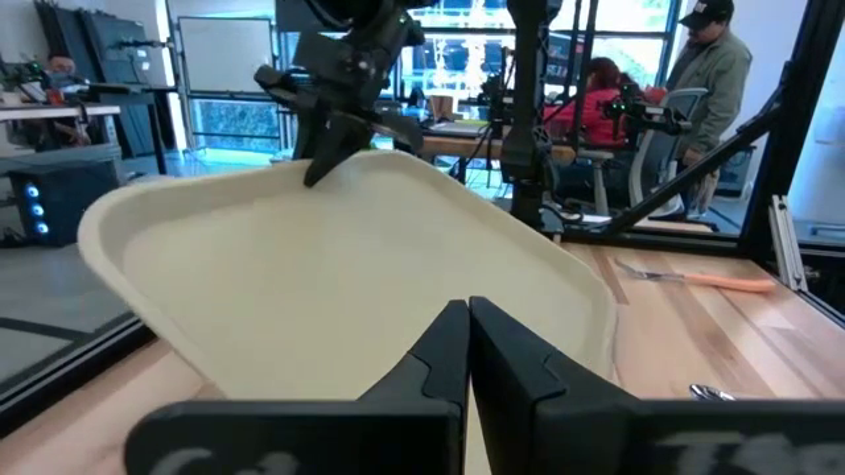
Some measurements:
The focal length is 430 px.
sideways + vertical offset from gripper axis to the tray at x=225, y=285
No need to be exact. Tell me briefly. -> It's 0.14 m to the left and 0.07 m down.
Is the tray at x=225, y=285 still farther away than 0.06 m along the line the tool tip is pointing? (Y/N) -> Y
